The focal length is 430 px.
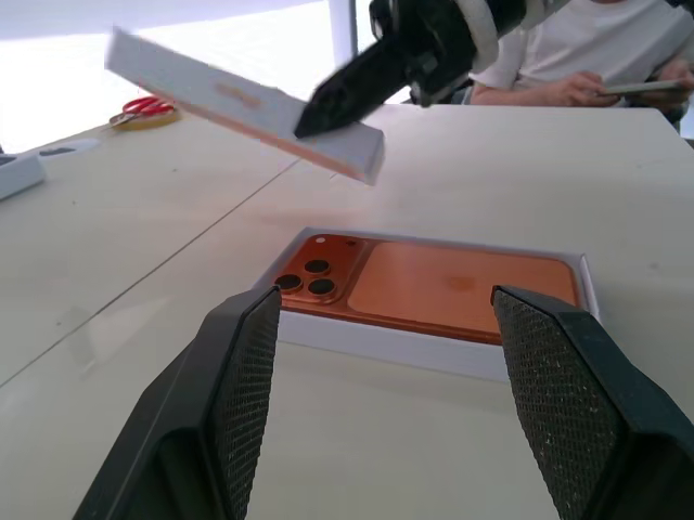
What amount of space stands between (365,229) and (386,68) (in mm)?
118

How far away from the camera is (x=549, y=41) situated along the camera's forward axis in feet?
2.908

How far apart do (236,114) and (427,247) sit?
0.464 ft

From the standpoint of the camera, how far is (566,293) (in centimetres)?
21.5

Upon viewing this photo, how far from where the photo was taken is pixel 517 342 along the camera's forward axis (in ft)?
0.298

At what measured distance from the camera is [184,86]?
25.4 cm

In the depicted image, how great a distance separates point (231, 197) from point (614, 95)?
78.3 centimetres

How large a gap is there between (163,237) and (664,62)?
1.031 m

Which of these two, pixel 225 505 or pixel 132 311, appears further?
pixel 132 311

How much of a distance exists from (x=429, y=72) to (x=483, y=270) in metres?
0.112

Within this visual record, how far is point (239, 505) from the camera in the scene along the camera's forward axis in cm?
6.9

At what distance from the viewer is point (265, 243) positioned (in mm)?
320

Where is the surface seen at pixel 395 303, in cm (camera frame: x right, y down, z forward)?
(2.4, 2.2, 22.1)

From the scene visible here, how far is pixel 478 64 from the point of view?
0.224 meters

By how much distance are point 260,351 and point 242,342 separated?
12 millimetres

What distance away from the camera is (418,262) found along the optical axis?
25.1 cm

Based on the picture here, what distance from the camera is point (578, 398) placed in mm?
67

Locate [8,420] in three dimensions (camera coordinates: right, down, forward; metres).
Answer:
(-0.157, 0.073, 0.194)

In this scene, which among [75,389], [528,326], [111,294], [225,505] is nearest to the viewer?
[225,505]

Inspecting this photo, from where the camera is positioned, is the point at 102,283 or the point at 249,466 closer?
the point at 249,466

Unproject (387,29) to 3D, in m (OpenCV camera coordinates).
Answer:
(0.021, -0.127, 0.231)

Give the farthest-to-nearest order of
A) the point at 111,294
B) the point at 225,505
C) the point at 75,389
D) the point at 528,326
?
the point at 111,294 > the point at 75,389 > the point at 528,326 > the point at 225,505
